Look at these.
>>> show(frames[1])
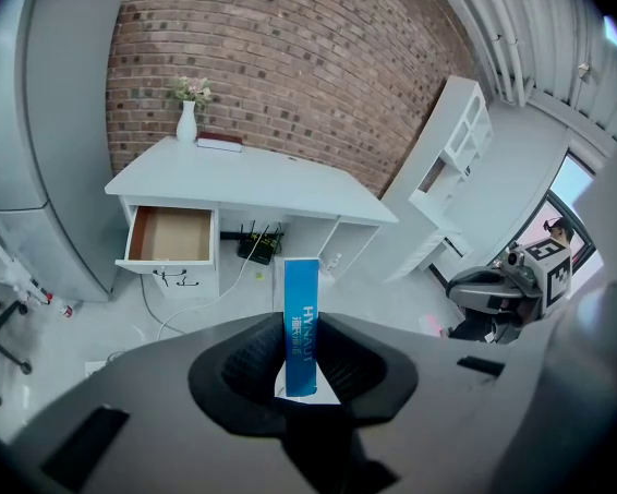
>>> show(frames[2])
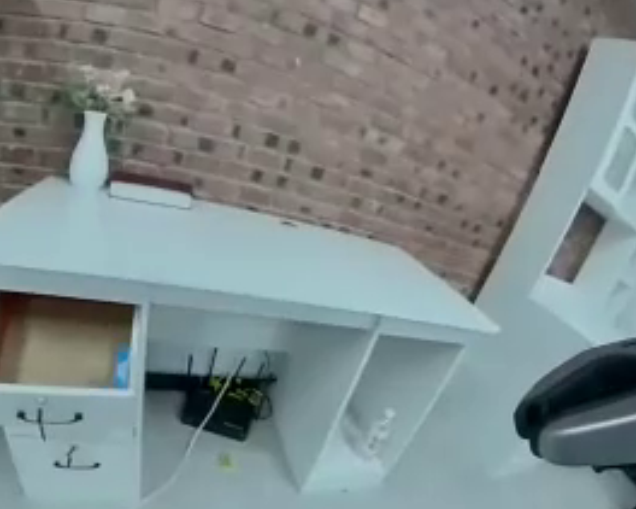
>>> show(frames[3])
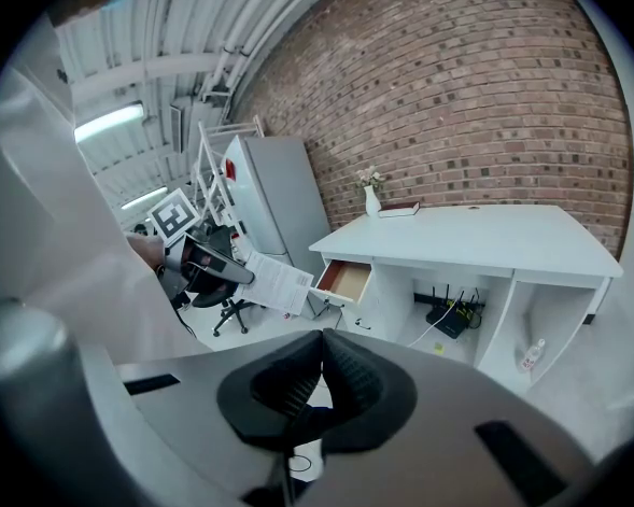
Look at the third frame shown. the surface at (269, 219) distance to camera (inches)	44.4
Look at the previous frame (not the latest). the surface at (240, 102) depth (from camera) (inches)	45.3
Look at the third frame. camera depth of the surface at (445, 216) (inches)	27.4
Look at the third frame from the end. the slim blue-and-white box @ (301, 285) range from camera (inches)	3.9
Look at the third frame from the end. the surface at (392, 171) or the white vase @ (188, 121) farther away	surface at (392, 171)
